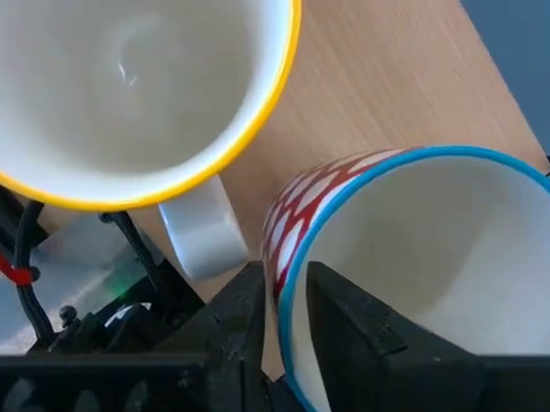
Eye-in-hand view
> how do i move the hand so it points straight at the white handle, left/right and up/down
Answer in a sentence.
To face the white handle head-on, the hand should translate 2.5 centimetres to the left and 0.9 centimetres up.
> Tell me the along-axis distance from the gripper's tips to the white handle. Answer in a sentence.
Along where the gripper points, the separation between its tips and the white handle is 1.3 centimetres.
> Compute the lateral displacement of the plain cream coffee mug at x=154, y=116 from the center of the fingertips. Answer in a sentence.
Laterally, the plain cream coffee mug at x=154, y=116 lies away from the gripper tips by 5.7 centimetres to the left.
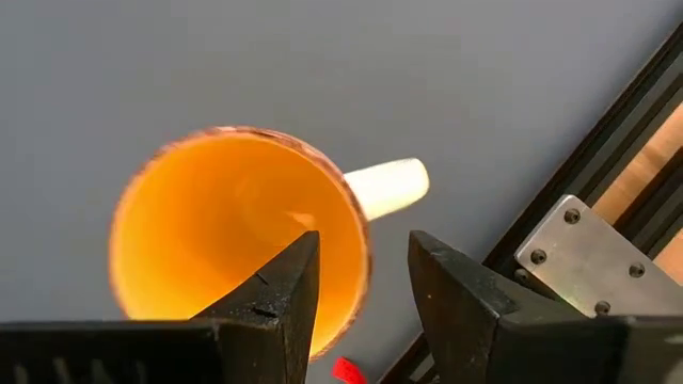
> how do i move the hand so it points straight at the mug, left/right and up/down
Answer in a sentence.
To face the mug head-on, the hand should translate 7.4 centimetres to the left and 1.6 centimetres down.
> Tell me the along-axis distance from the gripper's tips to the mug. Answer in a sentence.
Along where the gripper points, the separation between its tips and the mug is 2.7 centimetres.
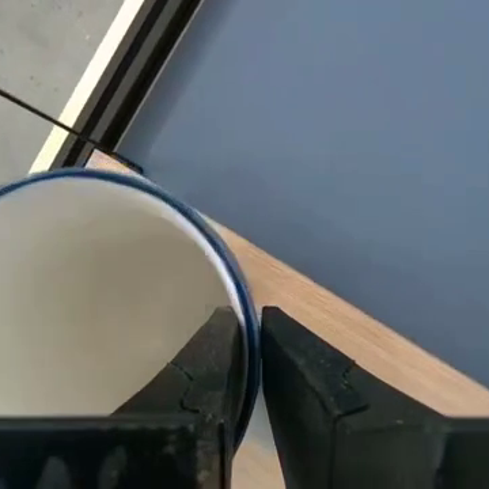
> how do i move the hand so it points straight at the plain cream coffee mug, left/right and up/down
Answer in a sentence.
To face the plain cream coffee mug head-on, the hand should translate 5.0 centimetres to the left and 0.1 centimetres up.
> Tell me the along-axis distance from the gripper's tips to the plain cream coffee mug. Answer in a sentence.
Along where the gripper points, the separation between its tips and the plain cream coffee mug is 2.9 centimetres.
